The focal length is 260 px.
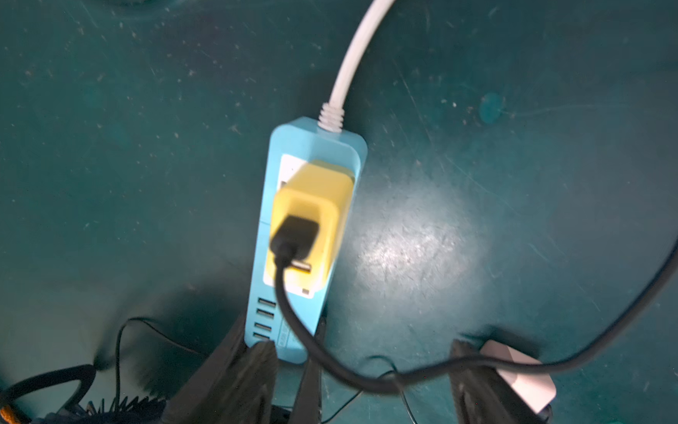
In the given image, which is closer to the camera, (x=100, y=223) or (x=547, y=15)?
(x=547, y=15)

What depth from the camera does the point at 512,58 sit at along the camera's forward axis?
0.133m

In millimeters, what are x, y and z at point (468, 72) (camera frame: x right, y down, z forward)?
(72, -72, 138)

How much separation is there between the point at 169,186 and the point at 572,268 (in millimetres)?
290

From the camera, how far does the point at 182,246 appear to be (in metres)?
0.216

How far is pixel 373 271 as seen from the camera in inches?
7.64

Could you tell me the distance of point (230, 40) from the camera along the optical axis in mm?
156

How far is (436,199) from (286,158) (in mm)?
97

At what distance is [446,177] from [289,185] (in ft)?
0.338

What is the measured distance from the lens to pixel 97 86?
0.181 m

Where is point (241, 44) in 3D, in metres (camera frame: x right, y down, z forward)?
(-0.057, -0.092, 0.156)

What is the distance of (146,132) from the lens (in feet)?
0.613

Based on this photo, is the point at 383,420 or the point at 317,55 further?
the point at 383,420

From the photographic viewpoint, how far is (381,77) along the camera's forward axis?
0.147 metres

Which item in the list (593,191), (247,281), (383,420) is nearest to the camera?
(593,191)

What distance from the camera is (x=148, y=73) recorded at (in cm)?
17.2

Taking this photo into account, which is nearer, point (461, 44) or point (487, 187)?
point (461, 44)

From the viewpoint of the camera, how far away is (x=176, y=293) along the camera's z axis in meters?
0.236

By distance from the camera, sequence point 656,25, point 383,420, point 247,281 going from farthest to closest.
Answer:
point 383,420
point 247,281
point 656,25

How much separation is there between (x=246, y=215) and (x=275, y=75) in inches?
3.63

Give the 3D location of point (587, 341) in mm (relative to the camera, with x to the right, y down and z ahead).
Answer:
(188, 91, 183)

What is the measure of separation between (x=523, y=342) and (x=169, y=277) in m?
0.293

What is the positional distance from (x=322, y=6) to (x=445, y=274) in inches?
6.91
